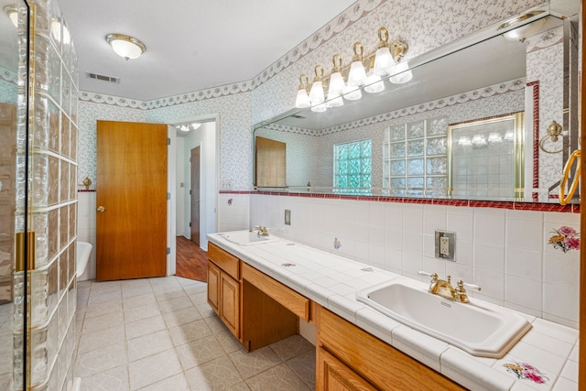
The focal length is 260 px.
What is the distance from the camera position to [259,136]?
9.37 ft

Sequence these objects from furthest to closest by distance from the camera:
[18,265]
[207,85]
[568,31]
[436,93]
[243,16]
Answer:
[207,85]
[243,16]
[436,93]
[568,31]
[18,265]

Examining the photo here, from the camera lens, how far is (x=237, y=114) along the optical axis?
310 cm

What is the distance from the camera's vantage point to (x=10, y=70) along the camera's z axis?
0.71 metres

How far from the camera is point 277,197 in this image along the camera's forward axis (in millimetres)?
2480

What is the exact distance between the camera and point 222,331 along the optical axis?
221 centimetres

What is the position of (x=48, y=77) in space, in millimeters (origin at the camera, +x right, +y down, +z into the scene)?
(-797, -384, 861)

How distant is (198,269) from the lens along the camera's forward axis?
3.83 meters

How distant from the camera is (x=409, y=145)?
1.37 metres

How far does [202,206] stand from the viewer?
4.85 m

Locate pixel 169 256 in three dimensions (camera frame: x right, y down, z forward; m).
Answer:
(-1.68, 0.84, 3.60)

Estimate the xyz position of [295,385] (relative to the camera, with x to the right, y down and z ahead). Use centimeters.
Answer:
(1, 117, 163)

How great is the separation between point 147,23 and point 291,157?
4.97 ft

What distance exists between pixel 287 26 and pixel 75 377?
110 inches

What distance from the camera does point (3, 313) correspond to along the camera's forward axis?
711mm

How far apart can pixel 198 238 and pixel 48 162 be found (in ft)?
14.7

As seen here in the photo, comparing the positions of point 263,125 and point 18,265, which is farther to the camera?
point 263,125

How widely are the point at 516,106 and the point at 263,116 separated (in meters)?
2.18

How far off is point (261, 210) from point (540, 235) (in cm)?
218

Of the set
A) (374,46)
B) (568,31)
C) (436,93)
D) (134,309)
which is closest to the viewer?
(568,31)

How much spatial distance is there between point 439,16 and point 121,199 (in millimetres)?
3675

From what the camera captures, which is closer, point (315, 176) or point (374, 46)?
point (374, 46)

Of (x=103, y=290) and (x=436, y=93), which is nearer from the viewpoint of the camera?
(x=436, y=93)
